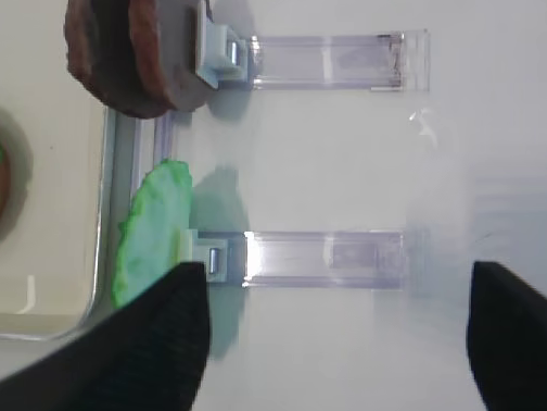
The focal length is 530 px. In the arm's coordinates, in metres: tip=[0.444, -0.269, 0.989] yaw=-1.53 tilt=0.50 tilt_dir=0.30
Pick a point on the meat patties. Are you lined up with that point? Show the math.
Meat patties: pixel (135, 30)
Where the gripper would land: (382, 260)
Gap right in the picture ≈ -0.115 m
Gap up in the picture ≈ 0.114 m
Picture right, in the arm's axes = (cos(yaw), sin(yaw)) = (cos(-1.53), sin(-1.53)) = (0.041, -0.999)
Picture up, in the arm's axes = (-sin(yaw), cos(yaw)) = (0.999, 0.041)
Move = gap right × picture right + gap up × picture up = -0.115 × (0.041, -0.999) + 0.114 × (0.999, 0.041) = (0.109, 0.120) m
New position = tip + move = (0.444, -0.269) + (0.109, 0.120) = (0.553, -0.149) m
Length of the move = √(0.109² + 0.120²) = 0.162 m
Lined up (within 0.02 m)? 0.162 ≥ 0.02, so no
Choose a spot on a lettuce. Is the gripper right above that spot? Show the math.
Lettuce: pixel (152, 233)
Where the gripper would land: (382, 260)
Gap right in the picture ≈ -0.108 m
Gap up in the picture ≈ 0.015 m
Picture right, in the arm's axes = (cos(yaw), sin(yaw)) = (cos(-1.53), sin(-1.53)) = (0.041, -0.999)
Picture up, in the arm's axes = (-sin(yaw), cos(yaw)) = (0.999, 0.041)
Move = gap right × picture right + gap up × picture up = -0.108 × (0.041, -0.999) + 0.015 × (0.999, 0.041) = (0.011, 0.109) m
New position = tip + move = (0.444, -0.269) + (0.011, 0.109) = (0.455, -0.160) m
Length of the move = √(0.011² + 0.109²) = 0.110 m
Lined up (within 0.02 m)? 0.110 ≥ 0.02, so no
